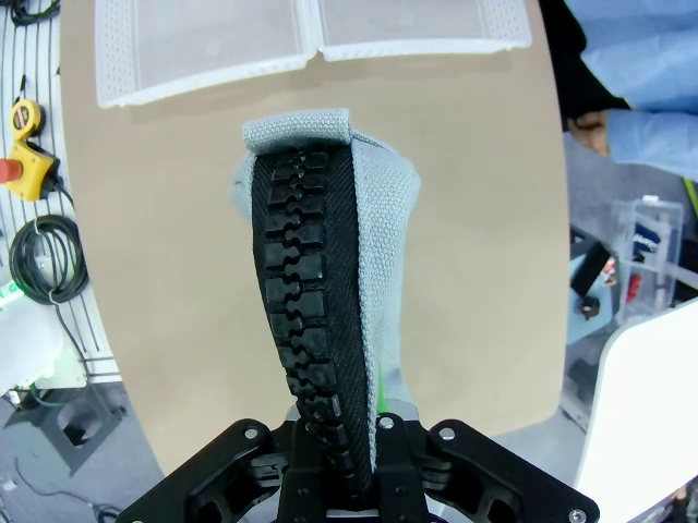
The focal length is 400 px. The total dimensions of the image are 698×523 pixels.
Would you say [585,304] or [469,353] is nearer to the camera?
[469,353]

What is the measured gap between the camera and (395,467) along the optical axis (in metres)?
0.084

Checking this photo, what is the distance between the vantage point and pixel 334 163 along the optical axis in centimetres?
8.6

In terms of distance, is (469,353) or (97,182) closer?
(97,182)

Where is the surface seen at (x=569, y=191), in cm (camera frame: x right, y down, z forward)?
(86.9, -30.9, 137.6)

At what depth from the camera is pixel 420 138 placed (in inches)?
16.06

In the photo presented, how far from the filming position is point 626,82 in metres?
0.394

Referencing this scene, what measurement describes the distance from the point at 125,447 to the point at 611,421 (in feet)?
5.803

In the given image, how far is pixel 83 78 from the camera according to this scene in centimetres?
35.5

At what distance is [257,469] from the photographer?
3.87 inches

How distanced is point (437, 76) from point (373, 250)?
0.375 metres

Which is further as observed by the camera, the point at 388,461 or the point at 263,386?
the point at 263,386

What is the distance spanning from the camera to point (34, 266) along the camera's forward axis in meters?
0.509

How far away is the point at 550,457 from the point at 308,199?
2.127 metres

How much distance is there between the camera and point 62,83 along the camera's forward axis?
0.353 metres

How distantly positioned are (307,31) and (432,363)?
396 millimetres

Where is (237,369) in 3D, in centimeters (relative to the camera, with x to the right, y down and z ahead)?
(-13.5, 12.1, 45.7)
